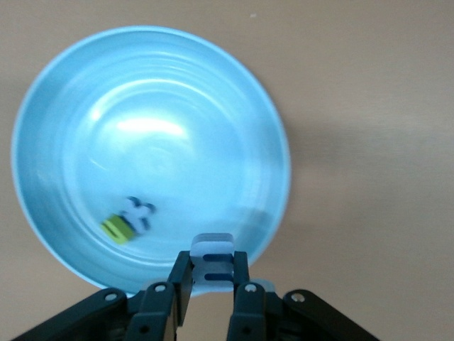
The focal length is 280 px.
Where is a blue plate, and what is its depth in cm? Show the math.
Location: (144, 113)
Edge pixels: (16, 188), (279, 121)
Size in pixels = √((279 − 16)² + (188 − 121)²) = 271 px
Real size ≈ 19.5 cm
Depth = focal length × real size / size in pixels = 280 × 19.5 / 271 = 20.1 cm
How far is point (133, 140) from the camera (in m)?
0.215
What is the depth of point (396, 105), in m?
0.212
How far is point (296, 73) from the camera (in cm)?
20.8
